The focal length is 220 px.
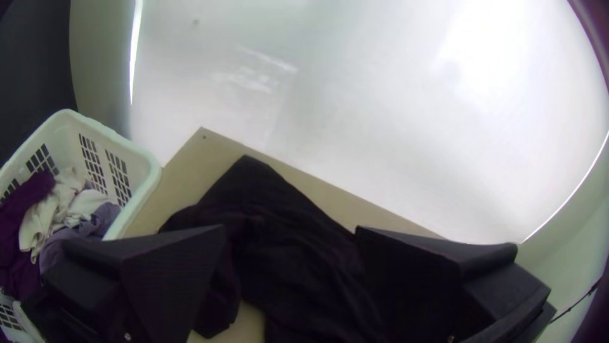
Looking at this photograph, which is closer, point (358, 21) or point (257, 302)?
point (257, 302)

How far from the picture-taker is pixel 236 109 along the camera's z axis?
533 mm

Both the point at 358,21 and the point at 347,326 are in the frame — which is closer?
the point at 347,326

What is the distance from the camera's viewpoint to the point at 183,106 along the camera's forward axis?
0.556m

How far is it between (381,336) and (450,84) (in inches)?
19.80

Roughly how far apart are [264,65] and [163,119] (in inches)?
15.38

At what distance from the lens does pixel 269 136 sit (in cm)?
56.7

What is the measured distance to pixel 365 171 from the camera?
0.575m

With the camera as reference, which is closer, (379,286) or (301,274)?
(379,286)

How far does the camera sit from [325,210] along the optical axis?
0.417m

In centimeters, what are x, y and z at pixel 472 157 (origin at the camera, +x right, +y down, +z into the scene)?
(51.0, -5.1, 45.0)

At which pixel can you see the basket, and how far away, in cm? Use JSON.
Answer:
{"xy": [153, 180], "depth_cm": 30.5}

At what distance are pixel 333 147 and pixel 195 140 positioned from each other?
0.332 meters

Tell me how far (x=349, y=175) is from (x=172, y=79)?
1.860 ft

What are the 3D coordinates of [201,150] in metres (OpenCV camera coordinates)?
(-0.170, -0.048, 0.399)

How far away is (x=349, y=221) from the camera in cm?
42.3

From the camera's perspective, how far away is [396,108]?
0.437m

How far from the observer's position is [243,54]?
1.414ft
